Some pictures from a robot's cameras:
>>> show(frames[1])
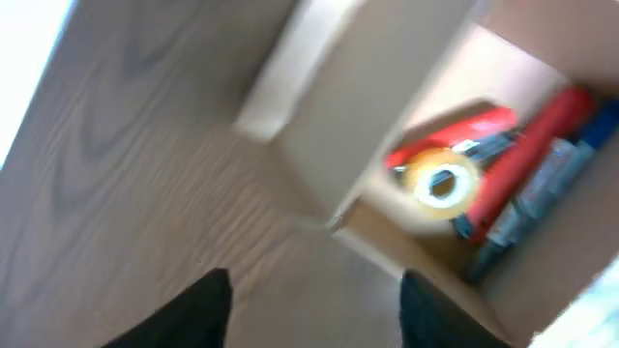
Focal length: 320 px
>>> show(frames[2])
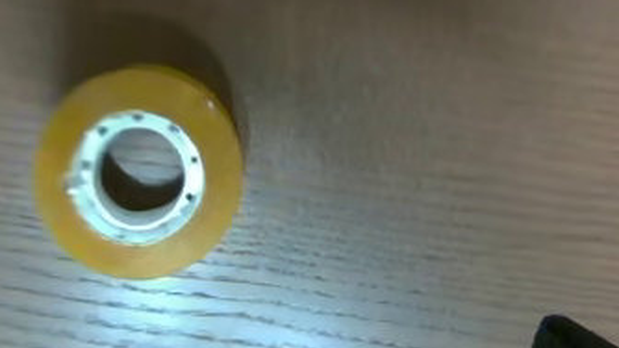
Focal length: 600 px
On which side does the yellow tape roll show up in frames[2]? left
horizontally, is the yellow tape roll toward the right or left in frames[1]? right
